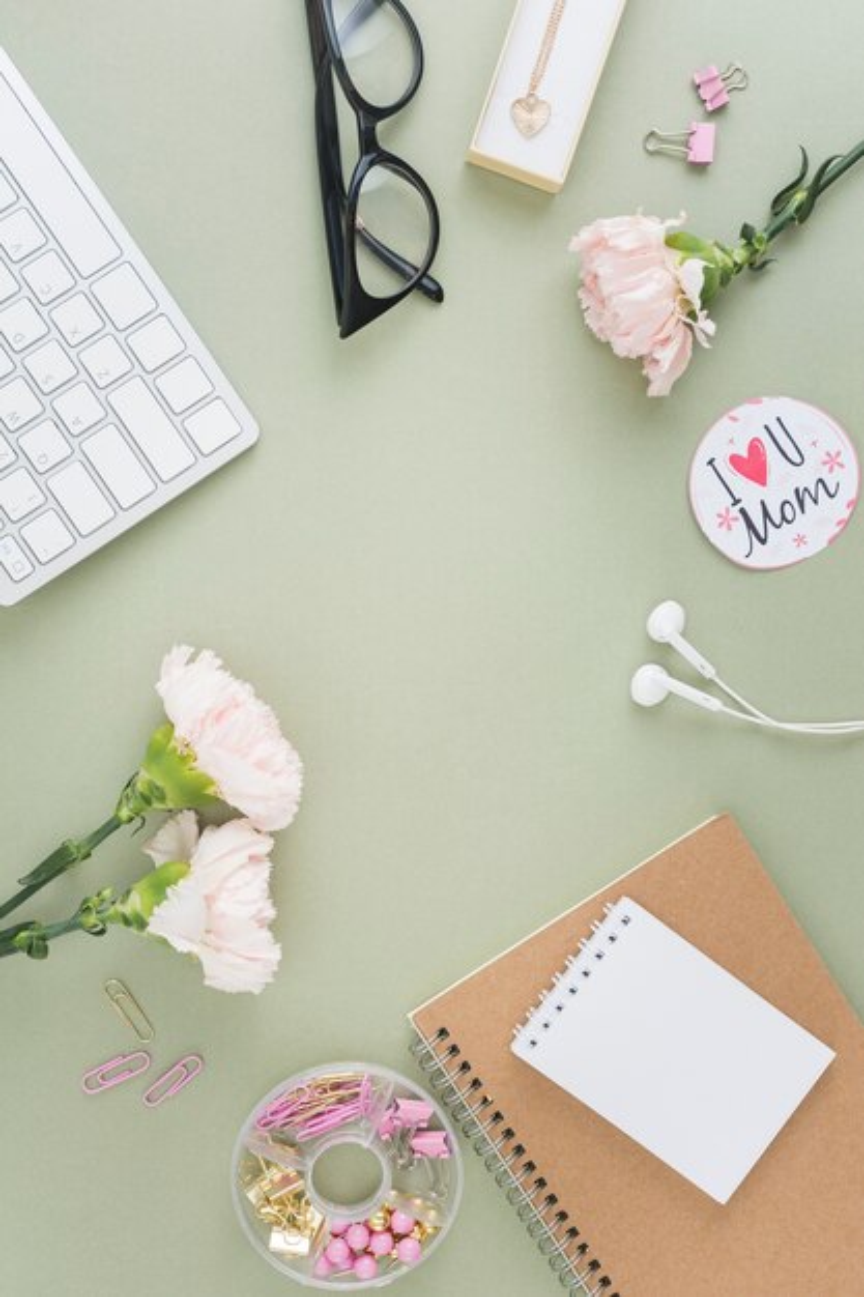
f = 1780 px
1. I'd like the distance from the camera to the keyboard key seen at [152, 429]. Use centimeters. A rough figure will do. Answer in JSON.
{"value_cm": 63}
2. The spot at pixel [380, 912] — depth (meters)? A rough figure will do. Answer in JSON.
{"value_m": 0.66}
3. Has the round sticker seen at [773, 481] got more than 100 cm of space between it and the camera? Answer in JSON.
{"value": false}
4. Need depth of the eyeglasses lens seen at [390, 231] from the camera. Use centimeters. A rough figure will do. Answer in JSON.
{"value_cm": 64}
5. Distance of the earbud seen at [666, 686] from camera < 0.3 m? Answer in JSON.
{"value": false}
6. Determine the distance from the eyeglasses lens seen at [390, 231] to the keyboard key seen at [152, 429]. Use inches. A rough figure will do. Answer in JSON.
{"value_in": 4}
